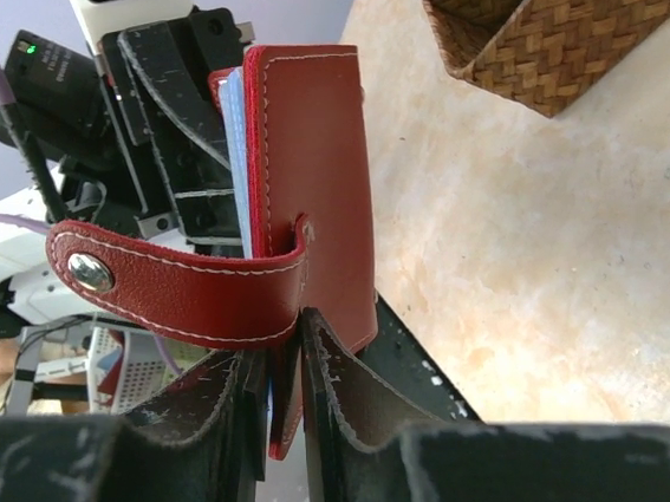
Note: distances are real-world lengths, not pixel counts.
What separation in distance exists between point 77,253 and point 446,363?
0.322 meters

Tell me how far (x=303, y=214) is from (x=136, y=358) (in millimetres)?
827

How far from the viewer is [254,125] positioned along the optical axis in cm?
11.7

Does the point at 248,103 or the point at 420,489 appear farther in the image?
the point at 248,103

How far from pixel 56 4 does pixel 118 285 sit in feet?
2.211

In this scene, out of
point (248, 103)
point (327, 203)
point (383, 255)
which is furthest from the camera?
point (383, 255)

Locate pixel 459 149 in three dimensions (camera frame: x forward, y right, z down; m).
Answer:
(0.416, 0.098, -0.081)

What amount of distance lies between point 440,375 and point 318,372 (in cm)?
30.5

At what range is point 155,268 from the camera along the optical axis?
9.5cm

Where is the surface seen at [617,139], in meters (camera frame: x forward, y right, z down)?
(0.291, 0.155, -0.061)

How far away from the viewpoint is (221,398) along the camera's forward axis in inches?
3.19

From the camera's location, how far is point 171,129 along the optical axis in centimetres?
23.3

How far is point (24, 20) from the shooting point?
0.604 meters

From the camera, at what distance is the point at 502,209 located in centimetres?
35.8

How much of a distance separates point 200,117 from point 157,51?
37mm

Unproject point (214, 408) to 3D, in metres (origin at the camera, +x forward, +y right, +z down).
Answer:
(0.077, -0.018, 0.024)

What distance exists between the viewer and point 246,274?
0.323 feet

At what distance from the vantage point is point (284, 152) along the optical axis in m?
0.127

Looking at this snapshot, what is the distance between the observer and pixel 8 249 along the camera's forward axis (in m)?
0.402

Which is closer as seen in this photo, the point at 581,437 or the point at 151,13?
the point at 581,437

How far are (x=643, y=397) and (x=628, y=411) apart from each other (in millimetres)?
11

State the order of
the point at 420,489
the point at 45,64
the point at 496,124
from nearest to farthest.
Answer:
the point at 420,489 < the point at 45,64 < the point at 496,124

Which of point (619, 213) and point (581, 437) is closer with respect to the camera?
point (581, 437)
